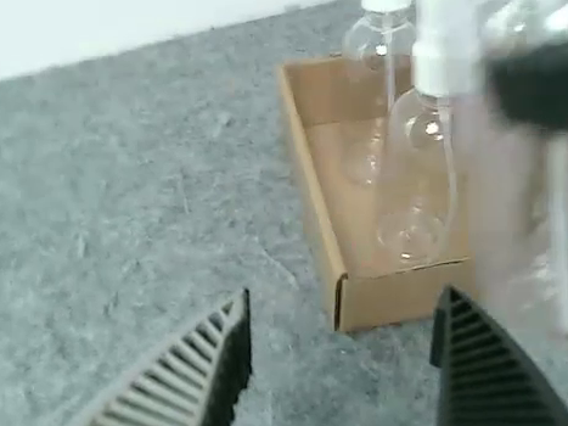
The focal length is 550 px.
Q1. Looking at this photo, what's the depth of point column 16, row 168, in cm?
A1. 36.4 centimeters

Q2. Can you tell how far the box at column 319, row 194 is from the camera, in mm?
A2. 260 millimeters

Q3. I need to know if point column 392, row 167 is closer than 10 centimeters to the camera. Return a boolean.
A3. false

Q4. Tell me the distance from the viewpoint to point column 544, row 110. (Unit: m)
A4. 0.095 meters

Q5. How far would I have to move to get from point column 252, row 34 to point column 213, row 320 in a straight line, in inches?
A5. 14.7 inches

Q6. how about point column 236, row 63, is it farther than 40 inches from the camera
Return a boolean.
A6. false

